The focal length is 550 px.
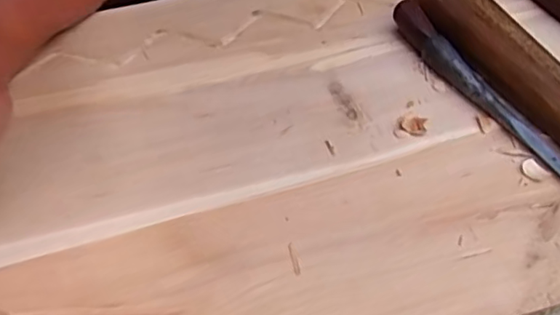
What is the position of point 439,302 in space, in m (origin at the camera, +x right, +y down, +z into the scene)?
(0.053, 0.048, 0.176)

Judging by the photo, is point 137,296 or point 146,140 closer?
point 137,296

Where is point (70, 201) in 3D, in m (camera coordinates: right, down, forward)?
(-0.072, 0.016, 0.213)

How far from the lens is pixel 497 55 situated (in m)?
0.233

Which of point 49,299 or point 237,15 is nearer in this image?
point 49,299

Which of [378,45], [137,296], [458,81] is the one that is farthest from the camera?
[378,45]

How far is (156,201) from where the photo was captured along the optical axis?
21.1 cm

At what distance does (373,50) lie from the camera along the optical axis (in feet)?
0.847

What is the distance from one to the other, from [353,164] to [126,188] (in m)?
0.085

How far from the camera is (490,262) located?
18.5 centimetres

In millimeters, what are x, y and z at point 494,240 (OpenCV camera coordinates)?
(78, 30, 190)

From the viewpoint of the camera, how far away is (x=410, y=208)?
20.3cm

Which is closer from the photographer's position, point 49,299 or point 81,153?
point 49,299

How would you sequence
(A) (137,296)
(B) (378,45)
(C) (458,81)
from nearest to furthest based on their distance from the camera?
1. (A) (137,296)
2. (C) (458,81)
3. (B) (378,45)

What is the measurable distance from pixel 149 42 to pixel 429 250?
6.32 inches

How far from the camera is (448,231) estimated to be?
19.4 centimetres

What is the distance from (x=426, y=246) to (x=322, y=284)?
40mm

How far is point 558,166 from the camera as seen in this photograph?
0.203 m

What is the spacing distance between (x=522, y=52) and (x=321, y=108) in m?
0.091

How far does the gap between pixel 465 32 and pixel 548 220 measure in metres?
0.097

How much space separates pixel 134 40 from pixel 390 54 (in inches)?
4.61

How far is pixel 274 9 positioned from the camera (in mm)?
283

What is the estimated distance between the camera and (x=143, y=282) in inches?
7.52
